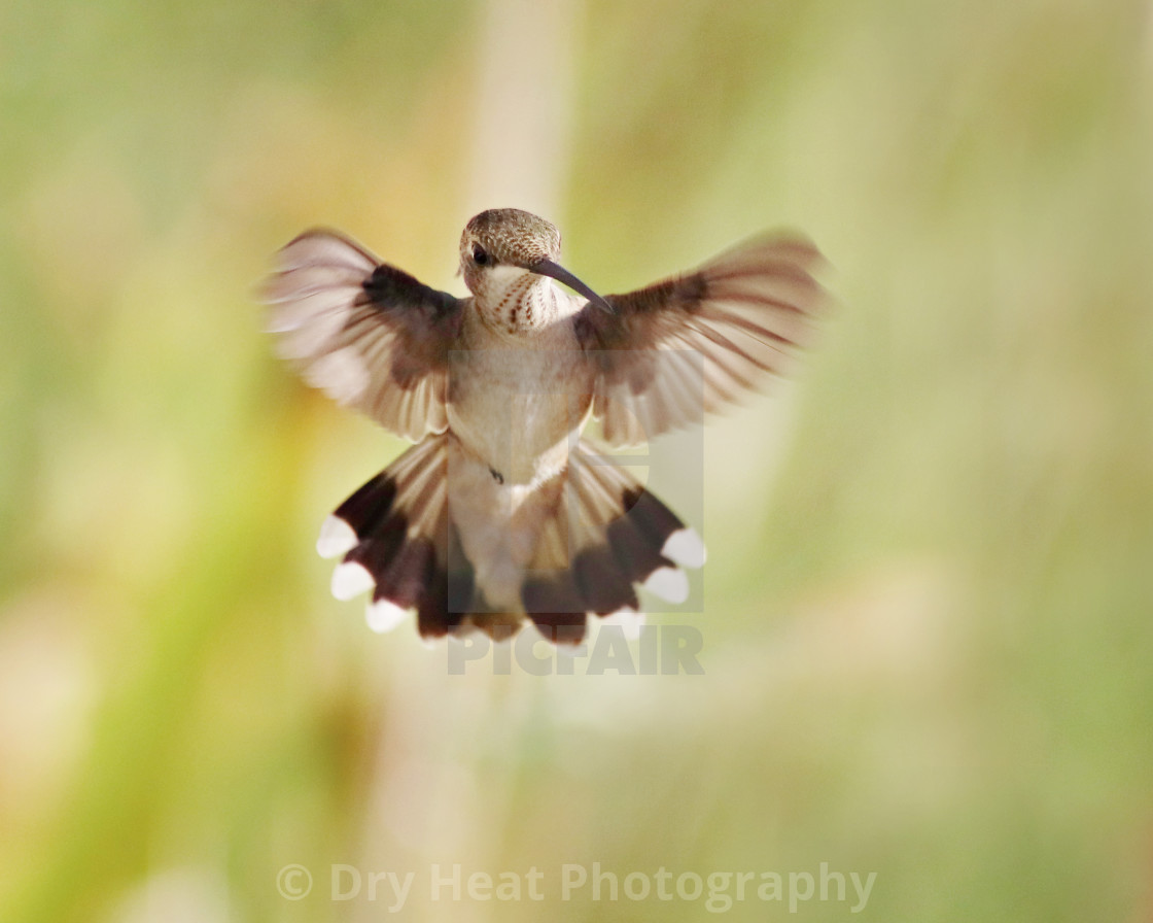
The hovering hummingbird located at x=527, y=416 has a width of 0.09 m.
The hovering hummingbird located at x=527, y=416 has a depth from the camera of 0.23 m.
